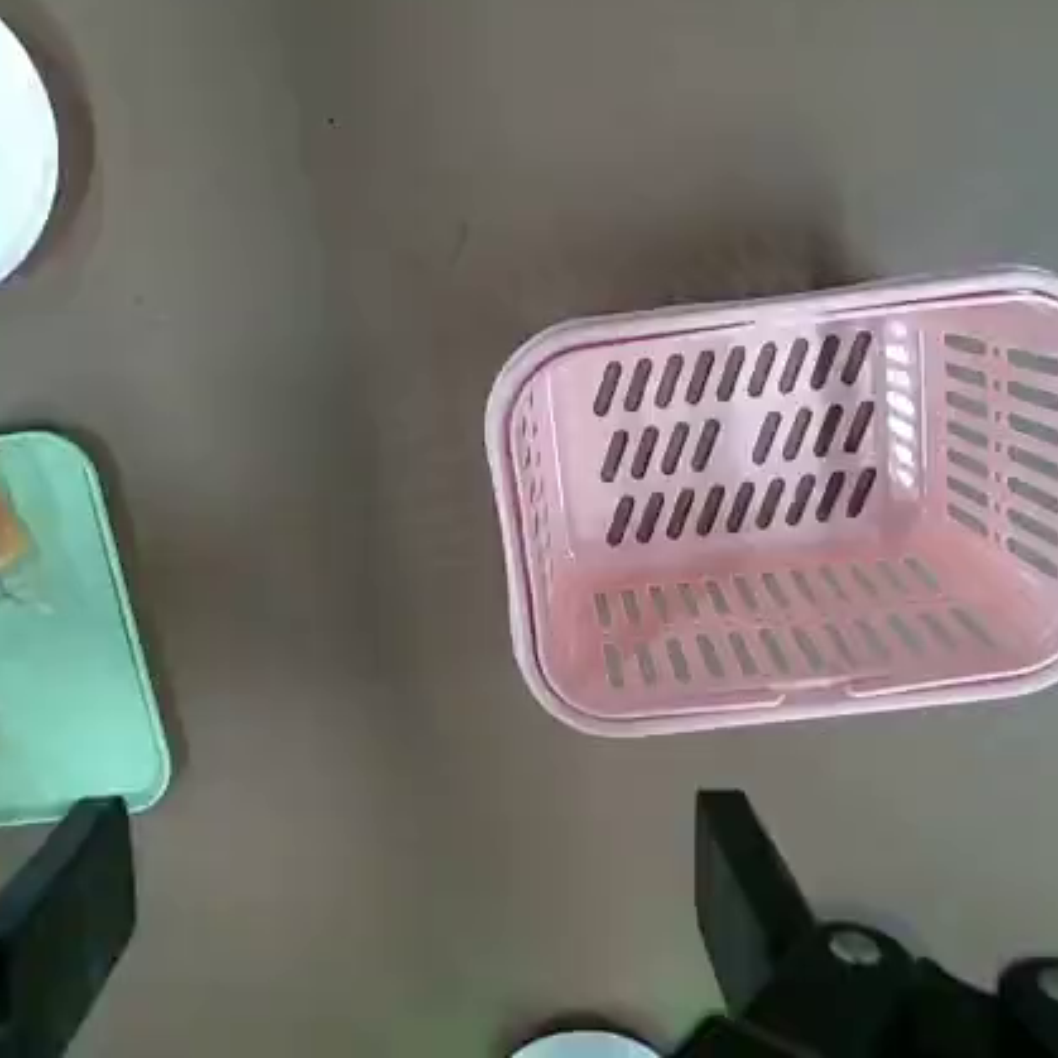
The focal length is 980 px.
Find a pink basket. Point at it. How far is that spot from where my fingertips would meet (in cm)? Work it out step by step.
Where the fingertips would meet: at (421, 799), depth: about 15.6 cm
Pink basket: at (821, 503), depth: about 58.9 cm
Ahead = object depth - fingertip depth = 58.9 - 15.6 = 43.3 cm
Right of the fingertips: about 21.7 cm
Down from the fingertips: about -2.6 cm
Straight-line distance = sqrt(ahead^2 + right^2 + down^2) = sqrt(43.3^2 + 21.7^2 + (-2.6)^2) = 48.5 cm
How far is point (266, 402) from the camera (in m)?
0.592
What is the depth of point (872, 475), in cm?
58.3
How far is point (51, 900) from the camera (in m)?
0.114
